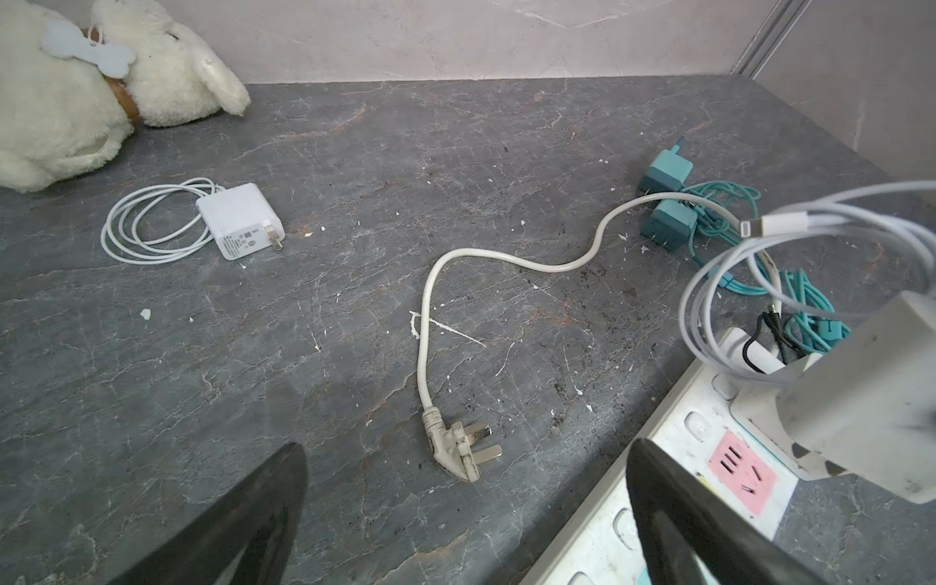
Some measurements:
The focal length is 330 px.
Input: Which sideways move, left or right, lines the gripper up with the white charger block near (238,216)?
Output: left
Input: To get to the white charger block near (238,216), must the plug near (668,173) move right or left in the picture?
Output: left
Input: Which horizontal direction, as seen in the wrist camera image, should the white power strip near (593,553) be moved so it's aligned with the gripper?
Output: left
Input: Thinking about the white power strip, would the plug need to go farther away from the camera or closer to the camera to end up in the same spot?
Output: closer
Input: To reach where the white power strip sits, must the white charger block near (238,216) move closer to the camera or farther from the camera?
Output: closer
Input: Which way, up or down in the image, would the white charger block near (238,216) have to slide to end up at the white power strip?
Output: down
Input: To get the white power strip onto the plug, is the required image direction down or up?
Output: up
